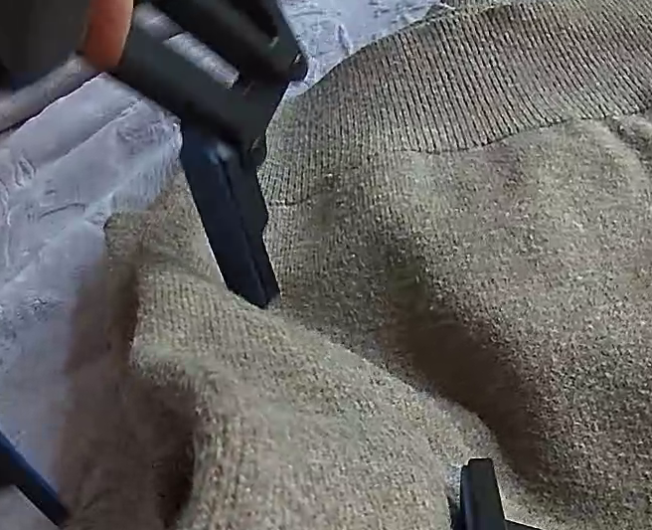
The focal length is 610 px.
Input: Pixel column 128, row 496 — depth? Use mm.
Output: Looks like 189 millimeters.
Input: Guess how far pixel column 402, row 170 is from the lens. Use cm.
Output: Roughly 20.8 centimeters.
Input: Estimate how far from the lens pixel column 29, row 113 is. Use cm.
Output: Maybe 42.2 centimeters.
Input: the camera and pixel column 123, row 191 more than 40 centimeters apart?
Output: Nope
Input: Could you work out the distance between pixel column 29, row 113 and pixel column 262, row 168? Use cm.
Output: I get 28.6 centimeters.
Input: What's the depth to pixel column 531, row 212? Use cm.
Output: Roughly 18.3 centimeters.
